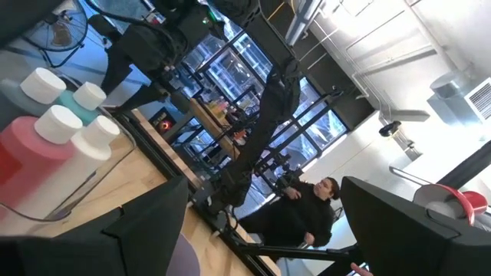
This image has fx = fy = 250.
The move that takes the tool tip to the white cap at (43, 87), in its own frame, is eight inches to the left, one inch up and five inches forward.
The move that takes the tool tip to the bottle at (28, 96), in its own frame, is eight inches to the left, one inch up and five inches forward.
